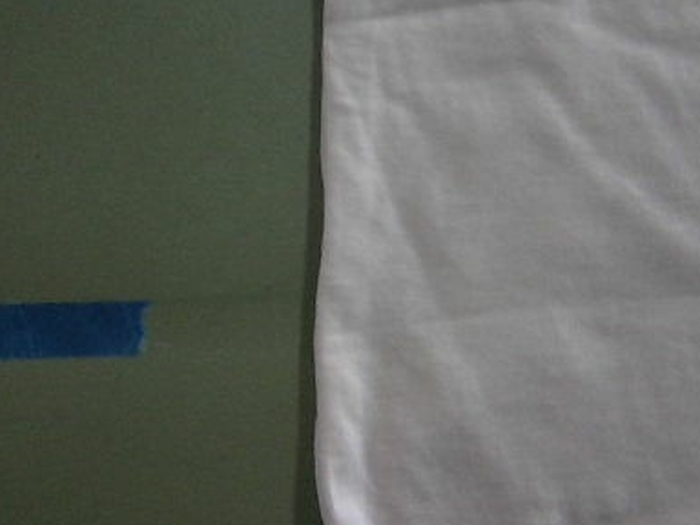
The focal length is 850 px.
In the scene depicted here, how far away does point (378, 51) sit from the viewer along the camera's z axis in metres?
0.164

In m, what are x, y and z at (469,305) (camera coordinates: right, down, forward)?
(0.024, 0.008, 0.168)

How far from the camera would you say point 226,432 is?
0.163 m

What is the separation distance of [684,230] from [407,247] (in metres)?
0.058

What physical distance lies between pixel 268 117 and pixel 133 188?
29mm

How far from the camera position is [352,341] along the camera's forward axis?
0.165m

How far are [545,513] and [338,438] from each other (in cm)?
4.5

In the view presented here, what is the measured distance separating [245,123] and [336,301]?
0.039 metres

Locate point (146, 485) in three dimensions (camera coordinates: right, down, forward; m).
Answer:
(-0.038, 0.042, 0.162)

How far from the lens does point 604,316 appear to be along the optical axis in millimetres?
171

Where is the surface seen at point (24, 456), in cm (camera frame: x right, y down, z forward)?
(-6.0, 3.5, 15.9)

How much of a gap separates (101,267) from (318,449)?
0.176 ft

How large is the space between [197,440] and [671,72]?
119 millimetres

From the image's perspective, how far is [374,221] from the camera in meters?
0.165

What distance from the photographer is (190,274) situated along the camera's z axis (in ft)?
0.529

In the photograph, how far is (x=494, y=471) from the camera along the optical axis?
0.170 metres

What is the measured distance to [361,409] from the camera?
0.166m

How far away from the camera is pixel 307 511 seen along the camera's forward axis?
0.544ft
